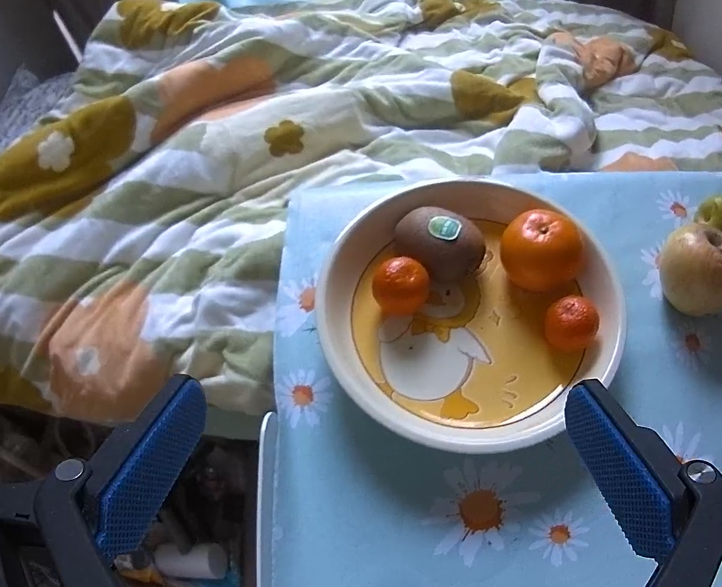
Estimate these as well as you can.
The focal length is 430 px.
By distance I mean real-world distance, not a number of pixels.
So how far is the spot at (66, 318) from the spot at (186, 71)?
Answer: Roughly 48.4 centimeters.
what's the real distance the spot at (709, 384) to the spot at (252, 187)
Answer: approx 64.6 centimeters
From the camera's point of view, which is nearer: the spot at (709, 384) or the spot at (260, 108)?
Answer: That's the spot at (709, 384).
Can you see whether the spot at (186, 71) or the spot at (66, 318) is farther from the camera?
Answer: The spot at (186, 71) is more distant.
Depth reading at the spot at (606, 44)?
Answer: Depth: 75.8 centimeters.
The spot at (646, 565) from the spot at (260, 108), distance?
Answer: Looks like 77.9 centimeters.
